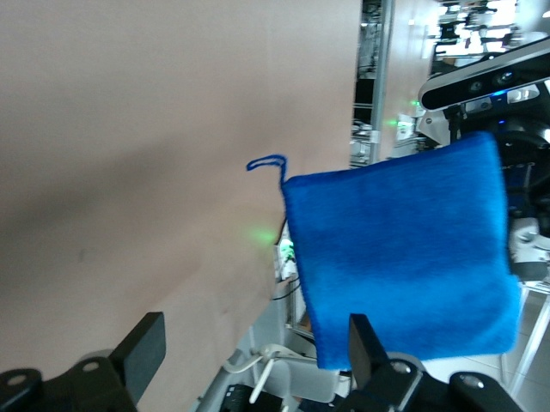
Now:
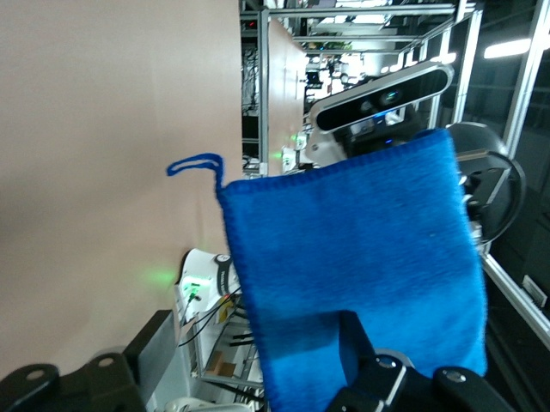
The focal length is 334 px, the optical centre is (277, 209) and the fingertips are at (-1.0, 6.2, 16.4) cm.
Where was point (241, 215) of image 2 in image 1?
[297, 203]
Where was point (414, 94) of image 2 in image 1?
[538, 74]
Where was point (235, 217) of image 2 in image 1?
[293, 204]
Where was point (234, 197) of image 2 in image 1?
[292, 189]
